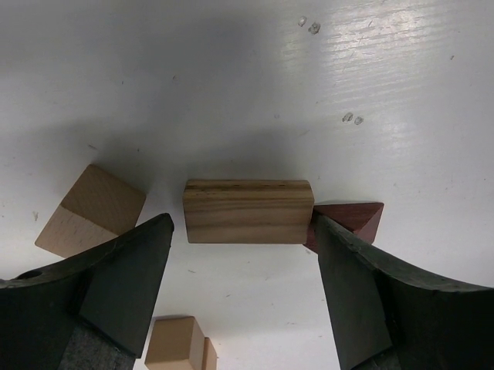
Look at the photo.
**Question:** Is the dark red block located on the left relative to the gripper in this image?
**Answer:** no

**Question:** I need to line up with the tan brick. How far sideways, in millimeters? Leave out the unit. Use signs: + is right.
**Answer:** 3

**Question:** please estimate depth for the tan brick
[millimeters] Leave out the unit.
**Answer:** 140

